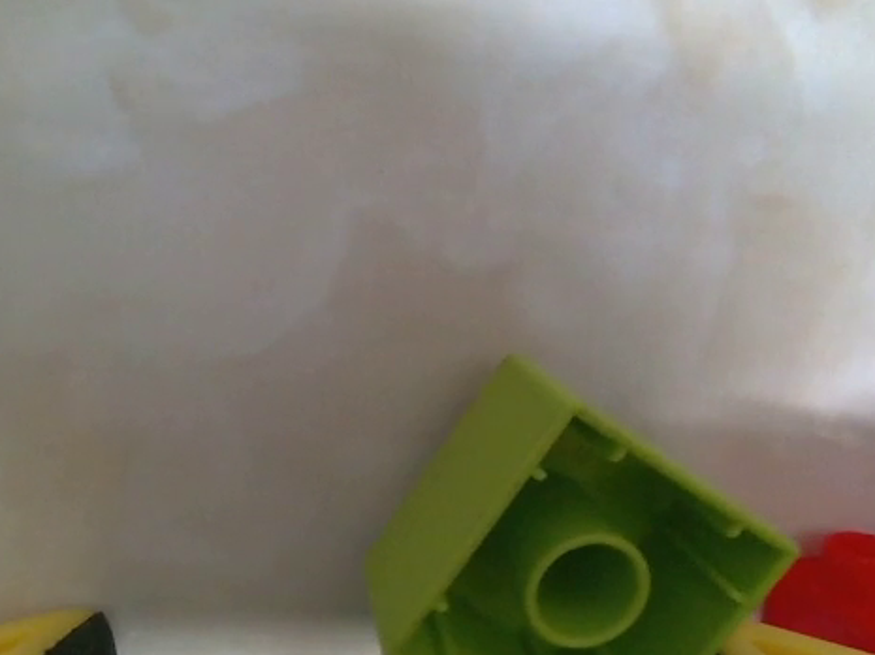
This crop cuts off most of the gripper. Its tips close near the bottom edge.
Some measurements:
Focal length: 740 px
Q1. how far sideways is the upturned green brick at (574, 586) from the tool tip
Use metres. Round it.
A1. Should be 0.02 metres right.

